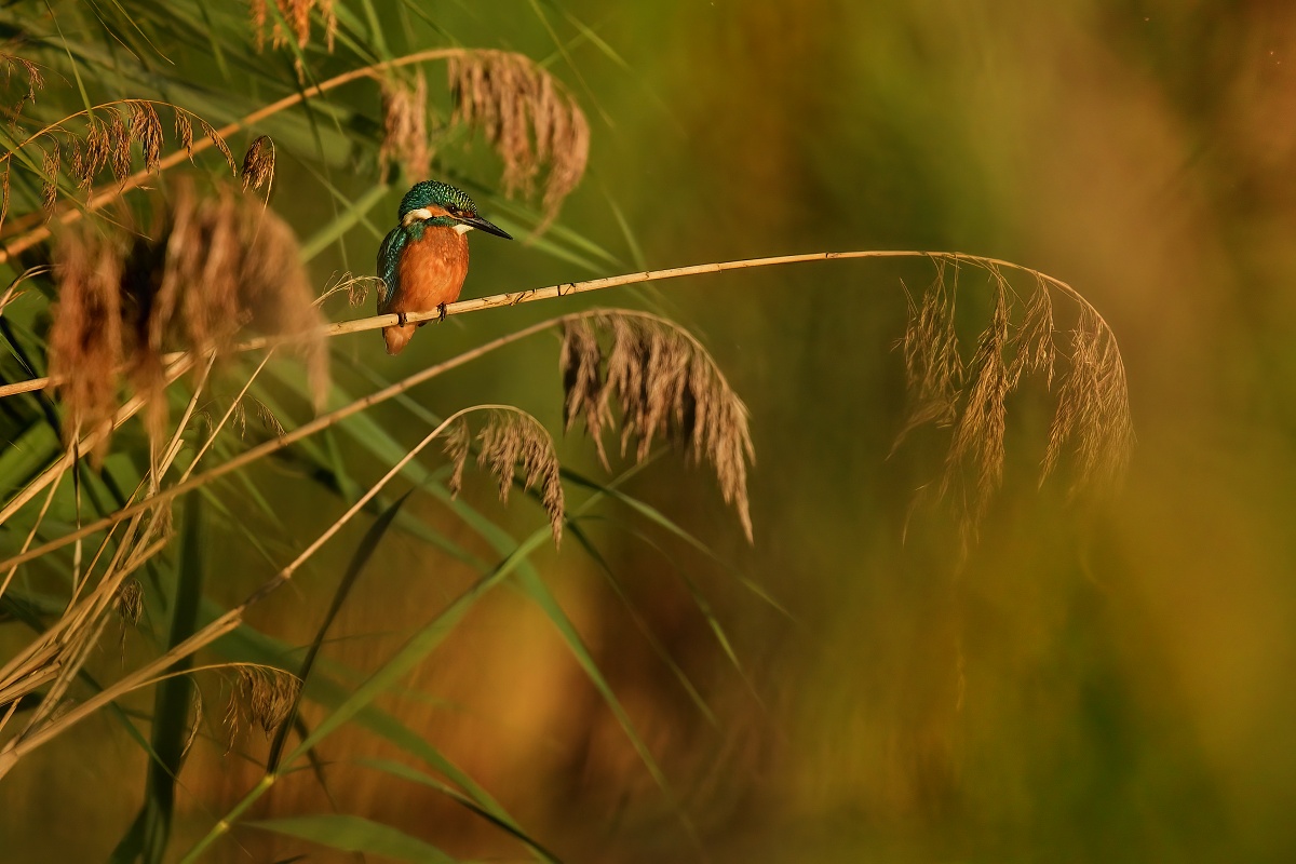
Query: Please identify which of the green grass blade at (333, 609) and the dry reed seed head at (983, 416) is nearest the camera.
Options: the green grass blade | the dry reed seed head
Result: the green grass blade
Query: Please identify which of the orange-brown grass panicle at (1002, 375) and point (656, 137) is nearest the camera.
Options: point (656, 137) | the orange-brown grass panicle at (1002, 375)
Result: the orange-brown grass panicle at (1002, 375)
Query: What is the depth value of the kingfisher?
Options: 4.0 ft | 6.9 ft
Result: 4.0 ft
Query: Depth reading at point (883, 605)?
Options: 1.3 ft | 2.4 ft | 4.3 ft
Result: 4.3 ft
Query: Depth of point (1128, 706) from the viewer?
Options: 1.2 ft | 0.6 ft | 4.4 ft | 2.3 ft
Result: 4.4 ft
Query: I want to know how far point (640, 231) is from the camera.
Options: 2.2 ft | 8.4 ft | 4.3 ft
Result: 4.3 ft
